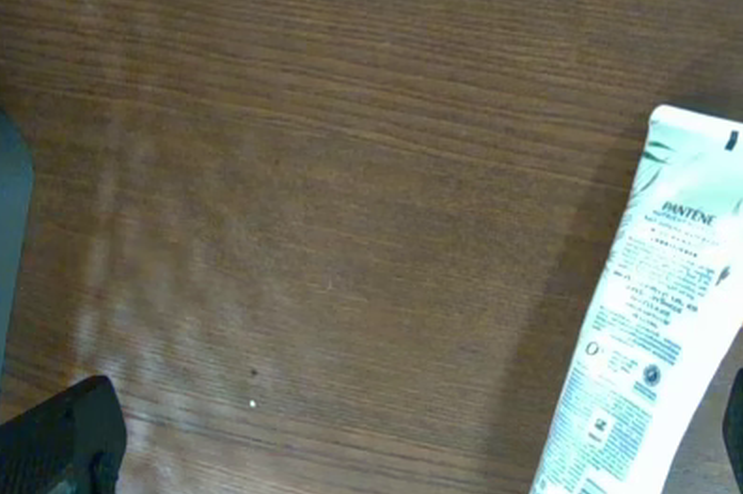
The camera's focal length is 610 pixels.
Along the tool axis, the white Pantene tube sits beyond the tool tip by 5in.
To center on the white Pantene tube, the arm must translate right.
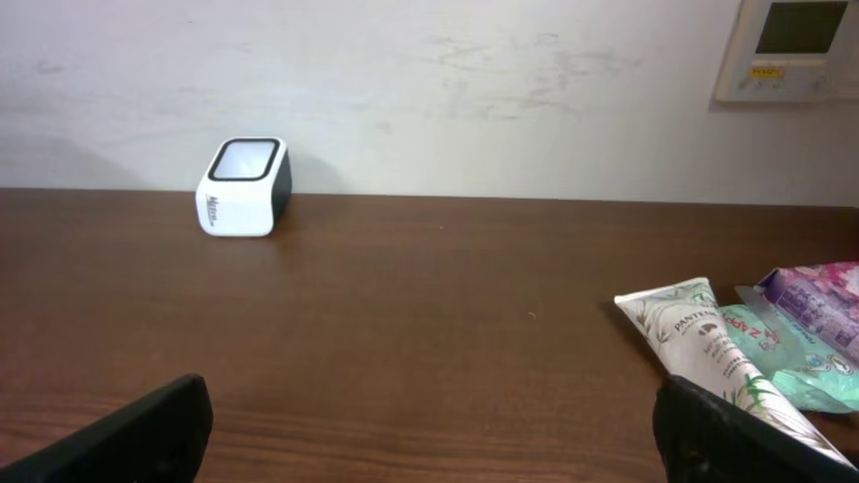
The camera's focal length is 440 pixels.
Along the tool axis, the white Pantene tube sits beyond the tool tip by 8in.
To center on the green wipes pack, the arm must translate right.
